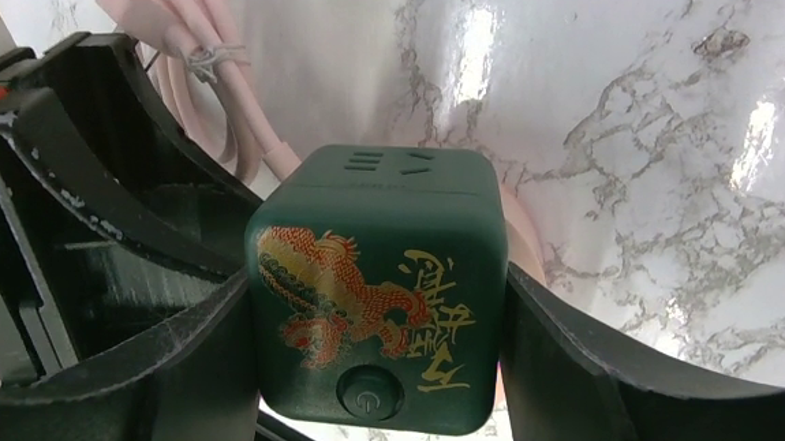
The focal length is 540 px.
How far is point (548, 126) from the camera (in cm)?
18.3
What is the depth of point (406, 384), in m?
0.120
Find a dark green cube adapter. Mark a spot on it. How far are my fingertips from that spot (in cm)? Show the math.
Where the fingertips would meet: at (382, 274), depth ≈ 14.9 cm
Dark green cube adapter: at (378, 246), depth ≈ 10.8 cm
Ahead = object depth − fingertip depth = 10.8 − 14.9 = -4.1 cm
Right of the fingertips ≈ 0.0 cm
Down from the fingertips ≈ -1.1 cm
Total distance = √(ahead² + right² + down²) = √((-4.1)² + 0.0² + (-1.1)²) = 4.2 cm
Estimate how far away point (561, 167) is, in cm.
18.4
